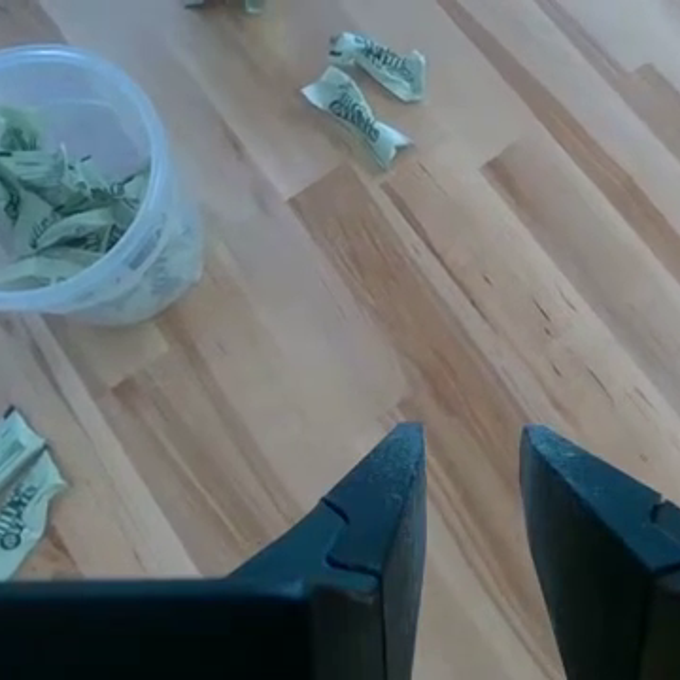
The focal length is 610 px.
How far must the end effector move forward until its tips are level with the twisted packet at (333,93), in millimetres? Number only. 251
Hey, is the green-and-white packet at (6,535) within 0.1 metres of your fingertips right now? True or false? false
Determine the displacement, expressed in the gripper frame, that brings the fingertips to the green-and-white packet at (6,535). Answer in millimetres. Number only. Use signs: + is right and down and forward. -201, 123, 131
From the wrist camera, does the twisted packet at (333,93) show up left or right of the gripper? left
